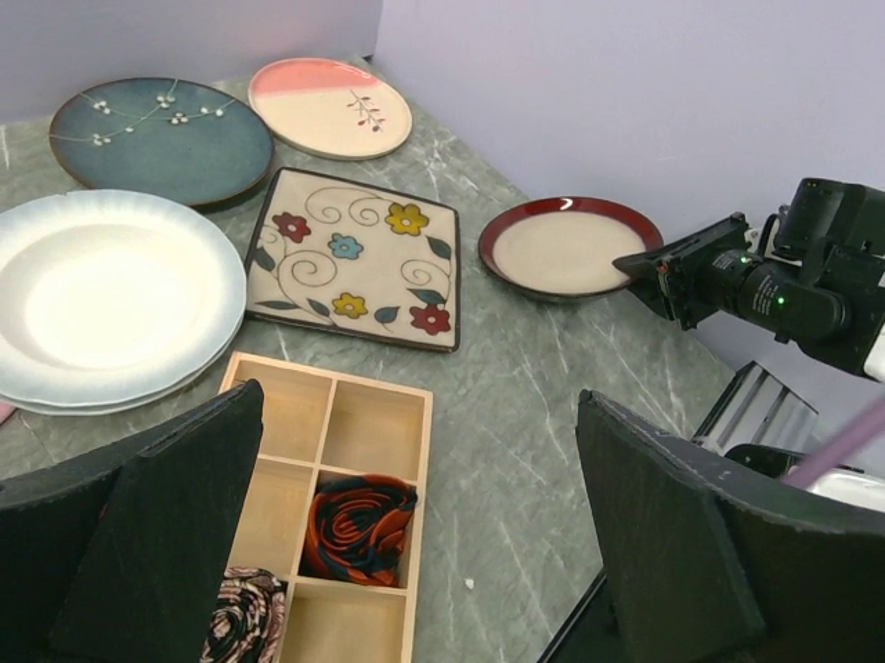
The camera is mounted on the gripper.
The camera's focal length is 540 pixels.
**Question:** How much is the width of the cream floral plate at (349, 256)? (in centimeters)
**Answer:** 21.2cm

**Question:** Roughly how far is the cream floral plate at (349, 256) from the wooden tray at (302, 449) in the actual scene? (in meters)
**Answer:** 0.218m

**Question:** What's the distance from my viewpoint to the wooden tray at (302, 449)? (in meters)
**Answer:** 0.434m

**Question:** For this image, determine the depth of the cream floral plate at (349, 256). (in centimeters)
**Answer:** 56.4cm

